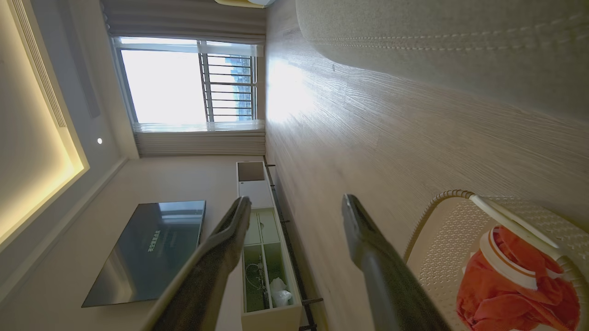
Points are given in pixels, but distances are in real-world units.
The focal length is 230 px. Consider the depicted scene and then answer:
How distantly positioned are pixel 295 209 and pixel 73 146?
2714 millimetres

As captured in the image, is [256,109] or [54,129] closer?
[54,129]

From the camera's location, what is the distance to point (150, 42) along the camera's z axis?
295.9cm

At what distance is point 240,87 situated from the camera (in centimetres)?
350.2

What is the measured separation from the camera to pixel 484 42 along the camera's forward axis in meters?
0.096

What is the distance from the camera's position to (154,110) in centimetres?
334.6

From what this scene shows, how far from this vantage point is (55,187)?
2.446 meters

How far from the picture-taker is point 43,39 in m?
2.007

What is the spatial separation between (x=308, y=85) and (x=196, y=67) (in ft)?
8.174

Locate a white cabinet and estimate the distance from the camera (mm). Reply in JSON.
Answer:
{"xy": [262, 257], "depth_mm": 1660}

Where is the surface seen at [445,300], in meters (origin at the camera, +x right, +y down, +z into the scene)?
(0.299, 0.267, 0.443)

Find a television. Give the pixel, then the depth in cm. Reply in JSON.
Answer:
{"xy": [147, 248], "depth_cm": 185.1}

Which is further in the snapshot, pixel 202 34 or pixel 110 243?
pixel 202 34

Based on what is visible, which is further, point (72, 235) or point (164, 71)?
point (164, 71)

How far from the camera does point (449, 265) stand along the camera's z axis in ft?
1.472

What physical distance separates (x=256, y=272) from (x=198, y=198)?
4.501 ft

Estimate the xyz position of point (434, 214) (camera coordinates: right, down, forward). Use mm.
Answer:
(227, 78, 368)

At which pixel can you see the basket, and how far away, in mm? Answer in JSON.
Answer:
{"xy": [451, 230], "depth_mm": 401}

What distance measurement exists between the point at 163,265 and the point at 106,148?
2.358 metres

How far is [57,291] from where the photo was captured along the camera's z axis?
161.9cm
